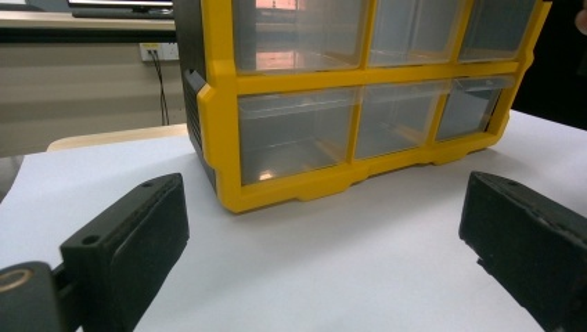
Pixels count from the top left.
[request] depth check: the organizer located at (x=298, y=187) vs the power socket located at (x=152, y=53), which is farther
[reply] the power socket
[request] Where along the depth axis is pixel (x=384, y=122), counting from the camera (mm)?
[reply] 316 millimetres
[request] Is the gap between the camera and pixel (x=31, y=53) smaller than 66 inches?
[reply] yes
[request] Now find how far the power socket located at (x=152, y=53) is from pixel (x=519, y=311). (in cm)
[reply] 148.5 centimetres
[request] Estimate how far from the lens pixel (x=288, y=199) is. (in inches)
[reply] 11.5 inches
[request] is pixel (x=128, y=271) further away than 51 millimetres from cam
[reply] yes
